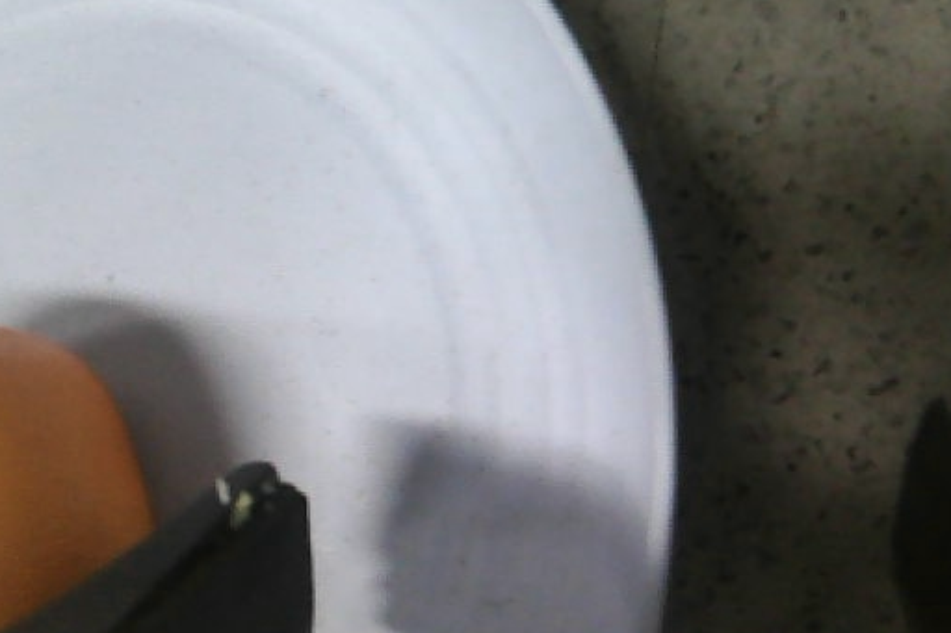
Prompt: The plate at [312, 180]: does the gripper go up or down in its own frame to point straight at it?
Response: To aim directly at the plate at [312, 180], the end effector must shift, in its own frame, up.

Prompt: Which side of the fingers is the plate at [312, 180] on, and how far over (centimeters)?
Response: 4.9 cm to the left to line up with the plate at [312, 180].

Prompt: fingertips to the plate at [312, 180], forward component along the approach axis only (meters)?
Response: 0.055 m more.

